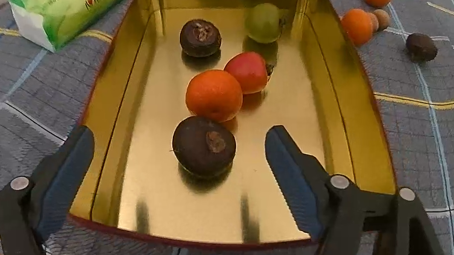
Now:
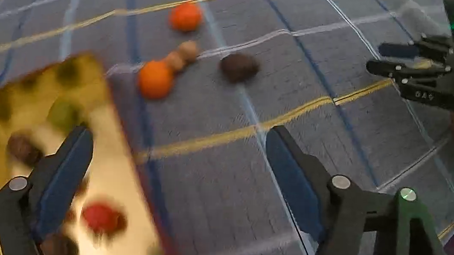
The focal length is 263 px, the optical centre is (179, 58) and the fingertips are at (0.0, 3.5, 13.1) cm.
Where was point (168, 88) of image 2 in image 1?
[367, 39]
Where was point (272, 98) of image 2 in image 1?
[440, 85]
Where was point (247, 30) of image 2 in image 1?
[419, 27]
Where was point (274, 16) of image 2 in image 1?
[438, 26]
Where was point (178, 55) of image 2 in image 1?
[376, 16]
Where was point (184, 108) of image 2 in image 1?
[376, 62]
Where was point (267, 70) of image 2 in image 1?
[437, 62]
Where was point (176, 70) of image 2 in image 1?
[374, 28]
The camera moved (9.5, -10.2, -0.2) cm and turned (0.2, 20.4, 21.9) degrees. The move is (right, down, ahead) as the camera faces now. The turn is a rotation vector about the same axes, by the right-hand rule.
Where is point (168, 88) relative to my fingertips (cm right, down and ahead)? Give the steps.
Match in image 1: (367, 39)
Lens distortion: too large to triangulate
Depth ≈ 26.4 cm
Right of the camera = (x − centre x) × depth ÷ focal length = (168 − 179) × 26.4 ÷ 263 = -1.1 cm
Down from the camera = (y − centre y) × depth ÷ focal length = (88 − 58) × 26.4 ÷ 263 = 3.0 cm
From the fingertips = (right, down, depth) − fingertips = (-1.1, 3.0, 26.4) − (0.0, 3.5, 13.1) = (-1.1, -0.5, 13.3) cm
Between the fingers? no
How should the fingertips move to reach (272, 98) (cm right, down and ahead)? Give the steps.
Match in image 1: (440, 85)
Lens distortion: too large to triangulate
Depth ≈ 25.5 cm
Right of the camera ≈ 9.6 cm
Down from the camera ≈ 4.0 cm
From the fingertips = (right, down, depth) − fingertips = (9.6, 4.0, 25.5) − (0.0, 3.5, 13.1) = (9.6, 0.5, 12.4) cm
Between the fingers? no
